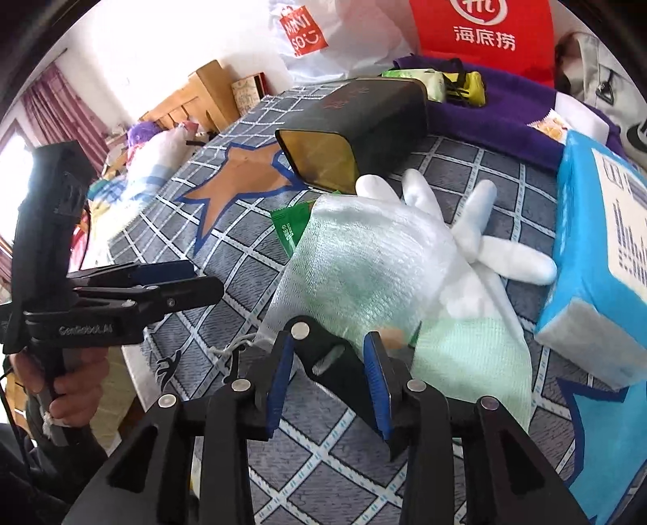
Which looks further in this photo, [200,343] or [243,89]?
[243,89]

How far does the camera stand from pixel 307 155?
177mm

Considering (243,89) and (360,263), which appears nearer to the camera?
(360,263)

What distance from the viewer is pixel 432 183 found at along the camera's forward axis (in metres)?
0.17

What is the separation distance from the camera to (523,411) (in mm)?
76

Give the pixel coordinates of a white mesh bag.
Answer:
(364, 266)

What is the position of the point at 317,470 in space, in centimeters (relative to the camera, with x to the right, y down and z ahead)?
(-0.6, 10.4, 10.2)

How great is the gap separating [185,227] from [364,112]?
0.22 meters

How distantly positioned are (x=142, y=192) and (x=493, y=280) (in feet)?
3.71

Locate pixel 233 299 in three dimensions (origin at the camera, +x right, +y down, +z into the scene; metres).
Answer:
(-0.069, 0.018, 0.172)

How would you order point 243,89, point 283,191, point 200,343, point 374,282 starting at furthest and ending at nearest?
point 243,89
point 283,191
point 200,343
point 374,282

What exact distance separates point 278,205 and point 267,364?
157 millimetres

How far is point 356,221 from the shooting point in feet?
0.43

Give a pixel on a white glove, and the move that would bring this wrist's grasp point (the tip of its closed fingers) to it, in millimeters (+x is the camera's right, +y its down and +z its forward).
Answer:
(476,242), offset (85, -55, -4)

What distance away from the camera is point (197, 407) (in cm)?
6.7

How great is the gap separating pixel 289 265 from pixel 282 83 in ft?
2.49

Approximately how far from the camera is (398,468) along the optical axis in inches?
3.65

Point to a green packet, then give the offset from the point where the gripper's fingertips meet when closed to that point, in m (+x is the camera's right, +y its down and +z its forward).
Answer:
[288,226], offset (-0.030, -0.071, 0.045)

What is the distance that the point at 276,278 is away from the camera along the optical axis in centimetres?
16.8

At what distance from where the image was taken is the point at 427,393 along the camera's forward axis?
0.07m
